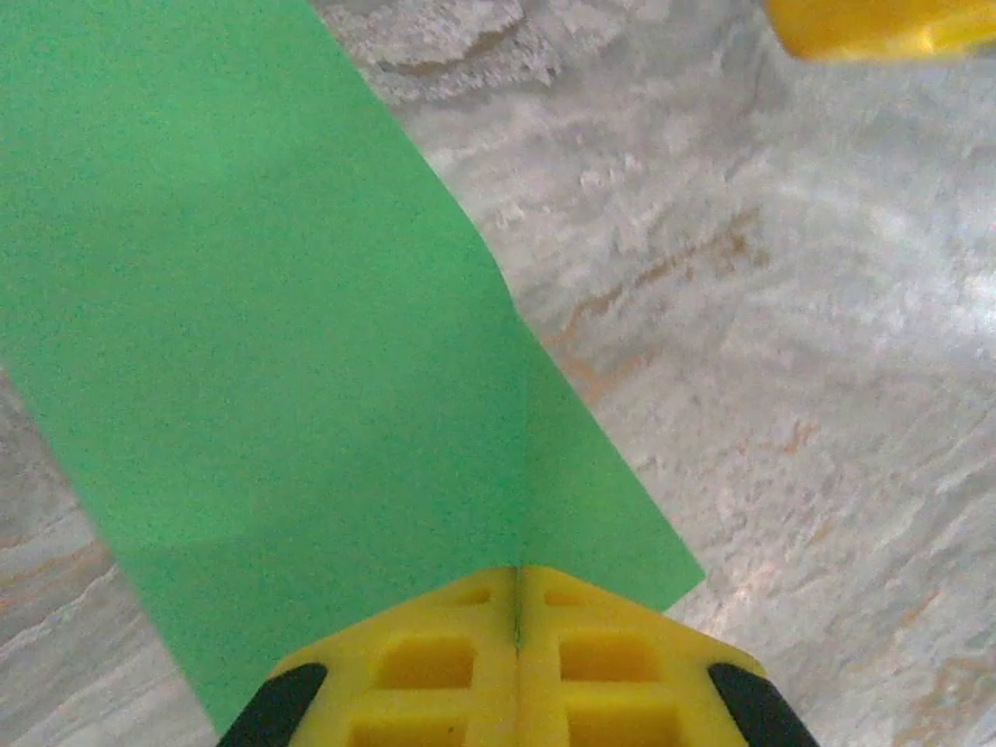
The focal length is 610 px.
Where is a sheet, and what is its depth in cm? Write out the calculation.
Location: (265, 312)
Endpoints: (62, 466), (471, 222)
Span in the image = sqrt((471 - 62)^2 + (466 - 222)^2) = 476 px
Real span ≈ 10.2 cm
Depth = focal length * real span / span in the image = 610 * 10.2 / 476 = 13.1 cm
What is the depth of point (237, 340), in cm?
13.1
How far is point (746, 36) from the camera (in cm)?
16.3
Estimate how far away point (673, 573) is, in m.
0.135
